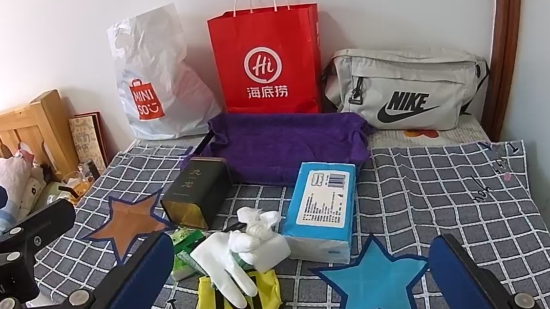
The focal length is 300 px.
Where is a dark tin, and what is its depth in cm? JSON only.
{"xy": [198, 190], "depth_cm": 45.6}
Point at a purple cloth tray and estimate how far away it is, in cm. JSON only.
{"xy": [290, 143], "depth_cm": 65.1}
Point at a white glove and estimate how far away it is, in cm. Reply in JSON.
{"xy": [224, 265], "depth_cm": 35.0}
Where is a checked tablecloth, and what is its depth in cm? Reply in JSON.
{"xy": [442, 187], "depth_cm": 50.0}
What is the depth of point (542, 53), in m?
0.495
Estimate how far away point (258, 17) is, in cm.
59.1
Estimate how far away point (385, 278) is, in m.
0.360
